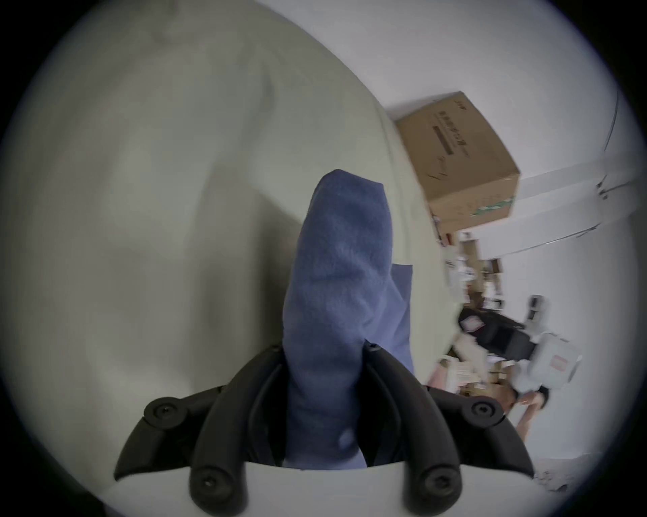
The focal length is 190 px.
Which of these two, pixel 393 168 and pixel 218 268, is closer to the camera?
pixel 218 268

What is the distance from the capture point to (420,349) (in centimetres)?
31.2

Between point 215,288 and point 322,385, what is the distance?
7.4cm

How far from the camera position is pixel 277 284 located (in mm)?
125

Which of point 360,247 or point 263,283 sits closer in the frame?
point 360,247

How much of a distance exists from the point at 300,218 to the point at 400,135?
1.070m

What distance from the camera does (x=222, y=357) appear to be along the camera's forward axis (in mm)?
88

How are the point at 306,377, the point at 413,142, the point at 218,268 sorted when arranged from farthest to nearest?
1. the point at 413,142
2. the point at 218,268
3. the point at 306,377

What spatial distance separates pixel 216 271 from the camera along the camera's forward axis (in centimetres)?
9.7

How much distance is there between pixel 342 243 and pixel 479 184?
0.869 m

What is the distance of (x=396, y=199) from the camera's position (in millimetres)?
375

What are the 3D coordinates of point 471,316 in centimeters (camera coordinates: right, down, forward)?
(19.2, 7.5, 19.4)

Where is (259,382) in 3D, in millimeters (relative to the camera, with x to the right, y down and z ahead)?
(-25, 49, 63)

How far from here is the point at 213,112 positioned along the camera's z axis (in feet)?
0.338

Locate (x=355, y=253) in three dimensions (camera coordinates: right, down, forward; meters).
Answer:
(0.016, -0.003, 0.092)

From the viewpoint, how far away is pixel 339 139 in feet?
0.805

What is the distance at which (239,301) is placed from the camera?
103 millimetres

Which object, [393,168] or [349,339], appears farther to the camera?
[393,168]

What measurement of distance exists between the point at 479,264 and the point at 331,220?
6.398ft

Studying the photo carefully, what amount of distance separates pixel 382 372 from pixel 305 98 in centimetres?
30.9

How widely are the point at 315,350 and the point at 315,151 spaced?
0.644 feet

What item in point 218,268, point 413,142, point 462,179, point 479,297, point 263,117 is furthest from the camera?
point 479,297

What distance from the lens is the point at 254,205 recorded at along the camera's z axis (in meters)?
0.123
